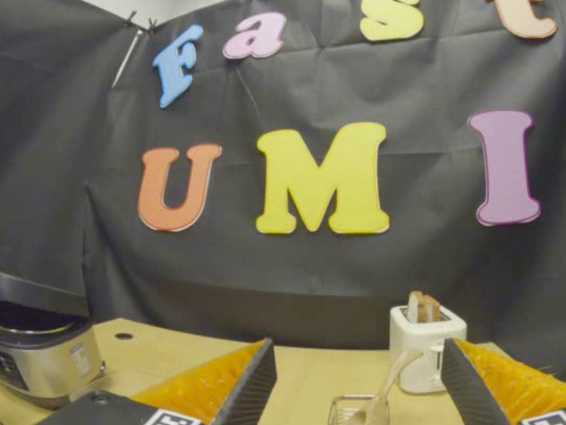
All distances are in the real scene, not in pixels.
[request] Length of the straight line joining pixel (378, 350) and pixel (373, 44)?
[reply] Approximately 95.5 cm
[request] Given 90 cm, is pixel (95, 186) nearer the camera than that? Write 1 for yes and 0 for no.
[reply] 0
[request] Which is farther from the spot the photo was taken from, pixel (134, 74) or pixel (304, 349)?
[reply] Pixel (134, 74)
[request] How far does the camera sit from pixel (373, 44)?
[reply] Approximately 87.7 cm
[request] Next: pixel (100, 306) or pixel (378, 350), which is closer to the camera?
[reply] Pixel (378, 350)
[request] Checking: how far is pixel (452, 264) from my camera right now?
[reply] Approximately 72.7 cm
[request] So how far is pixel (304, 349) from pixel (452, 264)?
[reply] Approximately 45.3 cm
